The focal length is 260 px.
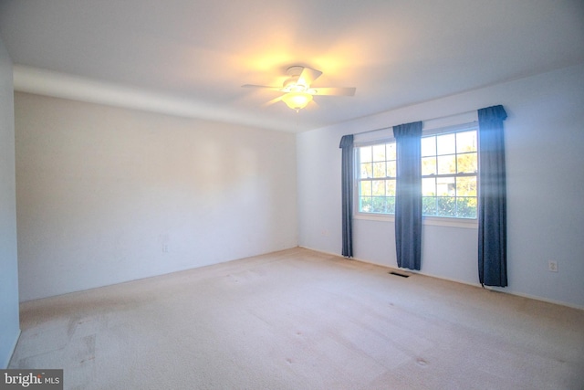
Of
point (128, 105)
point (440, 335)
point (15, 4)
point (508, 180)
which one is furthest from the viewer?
point (128, 105)

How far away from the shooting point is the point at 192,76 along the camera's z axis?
2799mm

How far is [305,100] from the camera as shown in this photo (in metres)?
2.71

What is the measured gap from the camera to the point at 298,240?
5945mm

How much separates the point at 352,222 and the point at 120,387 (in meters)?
3.86

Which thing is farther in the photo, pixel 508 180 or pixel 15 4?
pixel 508 180

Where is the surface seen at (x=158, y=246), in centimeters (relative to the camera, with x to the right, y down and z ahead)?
(-207, 79, 409)

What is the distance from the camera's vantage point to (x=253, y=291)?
132 inches

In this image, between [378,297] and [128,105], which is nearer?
[378,297]

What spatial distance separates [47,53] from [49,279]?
2661 mm

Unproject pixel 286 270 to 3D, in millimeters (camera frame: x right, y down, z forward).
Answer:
(-80, 1205, 4199)

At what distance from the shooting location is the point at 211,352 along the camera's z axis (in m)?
2.11

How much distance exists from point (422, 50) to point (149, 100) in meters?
3.28

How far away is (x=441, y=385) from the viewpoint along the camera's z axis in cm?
171

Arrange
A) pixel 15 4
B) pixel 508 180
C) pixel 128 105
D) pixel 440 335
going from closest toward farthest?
1. pixel 15 4
2. pixel 440 335
3. pixel 508 180
4. pixel 128 105

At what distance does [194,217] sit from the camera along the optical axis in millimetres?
4465

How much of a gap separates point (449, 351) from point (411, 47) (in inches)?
99.0

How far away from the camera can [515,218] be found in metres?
3.10

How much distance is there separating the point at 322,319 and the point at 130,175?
3.31 meters

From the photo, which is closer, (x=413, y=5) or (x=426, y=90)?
(x=413, y=5)

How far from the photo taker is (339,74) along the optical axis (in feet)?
9.13

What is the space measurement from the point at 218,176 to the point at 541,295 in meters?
4.70

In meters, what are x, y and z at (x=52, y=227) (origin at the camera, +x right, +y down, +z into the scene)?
(-3.02, 0.41, 3.33)
